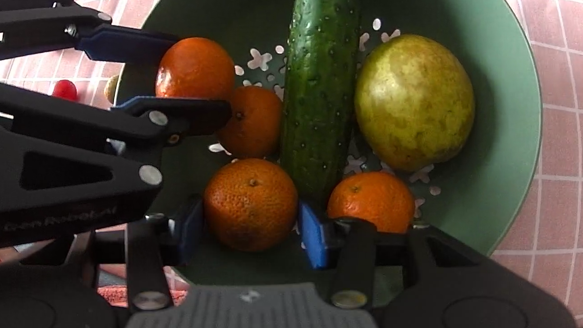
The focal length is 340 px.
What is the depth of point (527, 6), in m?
0.177
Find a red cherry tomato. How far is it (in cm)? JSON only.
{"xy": [64, 88], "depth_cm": 27.1}
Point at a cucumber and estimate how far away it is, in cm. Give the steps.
Location: (317, 121)
Opposite edges: (286, 64), (356, 70)
Apparent size = √((356 − 286)² + (70 − 64)²) = 70 px
Physical size ≈ 3.5 cm
Depth = focal length × physical size ÷ apparent size = 340 × 3.5 ÷ 70 = 17.0 cm
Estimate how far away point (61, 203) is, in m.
0.070
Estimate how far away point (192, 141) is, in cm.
20.0
